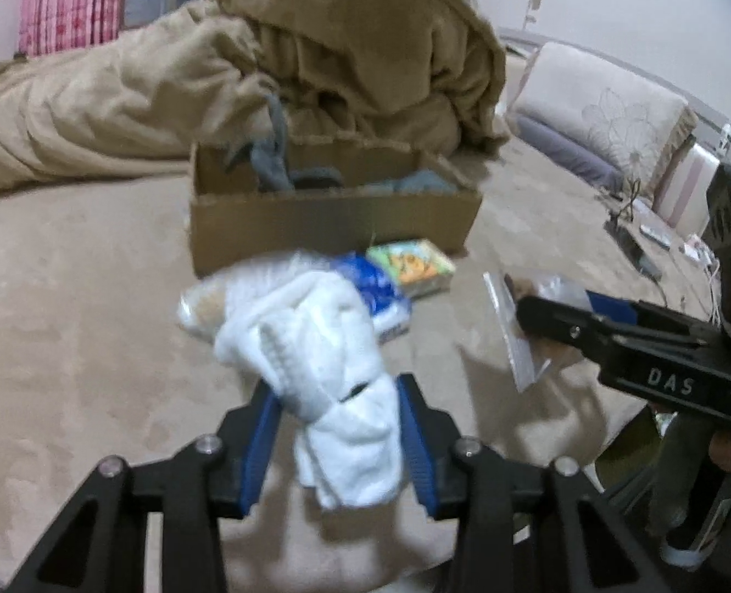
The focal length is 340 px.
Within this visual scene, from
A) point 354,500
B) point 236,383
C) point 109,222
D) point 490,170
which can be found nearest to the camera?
point 354,500

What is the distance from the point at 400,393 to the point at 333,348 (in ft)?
0.090

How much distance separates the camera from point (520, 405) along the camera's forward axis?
0.215m

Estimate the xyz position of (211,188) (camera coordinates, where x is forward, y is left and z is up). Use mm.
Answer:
(296, 150, 108)

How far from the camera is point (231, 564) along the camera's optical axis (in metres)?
0.112

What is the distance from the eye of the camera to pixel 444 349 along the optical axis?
238 mm

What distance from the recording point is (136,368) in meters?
0.167

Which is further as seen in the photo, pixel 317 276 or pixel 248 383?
pixel 248 383

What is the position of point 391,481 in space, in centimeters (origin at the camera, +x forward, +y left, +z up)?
(9.7, -0.9, -6.0)

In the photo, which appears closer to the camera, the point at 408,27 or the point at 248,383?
the point at 248,383

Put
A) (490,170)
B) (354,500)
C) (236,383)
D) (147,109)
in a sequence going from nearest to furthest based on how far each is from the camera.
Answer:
(354,500) → (236,383) → (147,109) → (490,170)

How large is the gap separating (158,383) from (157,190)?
10.37 inches

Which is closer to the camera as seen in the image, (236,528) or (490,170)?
(236,528)

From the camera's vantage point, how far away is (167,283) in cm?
22.2

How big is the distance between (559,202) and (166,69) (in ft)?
2.337

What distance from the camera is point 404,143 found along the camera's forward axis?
526 mm

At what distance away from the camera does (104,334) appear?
174mm

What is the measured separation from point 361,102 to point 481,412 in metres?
0.429

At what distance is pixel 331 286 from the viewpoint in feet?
0.400

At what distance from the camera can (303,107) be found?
16.86 inches

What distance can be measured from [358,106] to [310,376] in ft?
1.473

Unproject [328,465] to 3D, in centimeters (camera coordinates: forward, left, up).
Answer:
(9.5, 1.1, -5.3)

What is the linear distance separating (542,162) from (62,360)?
1.130 meters
